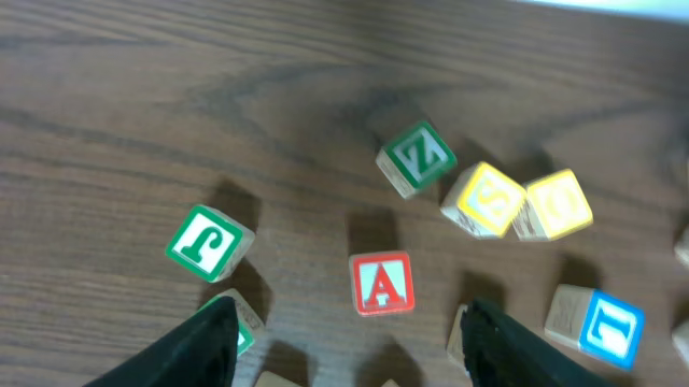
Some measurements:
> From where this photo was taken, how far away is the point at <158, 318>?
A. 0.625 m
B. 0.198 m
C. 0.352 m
B
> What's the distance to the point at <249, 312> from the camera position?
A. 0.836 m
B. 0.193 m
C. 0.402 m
B
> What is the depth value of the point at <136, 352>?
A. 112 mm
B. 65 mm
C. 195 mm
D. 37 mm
C
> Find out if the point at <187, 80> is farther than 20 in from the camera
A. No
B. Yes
A
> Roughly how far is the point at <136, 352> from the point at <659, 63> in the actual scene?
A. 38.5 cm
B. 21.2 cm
A
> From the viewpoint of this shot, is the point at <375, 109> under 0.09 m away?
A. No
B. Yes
A
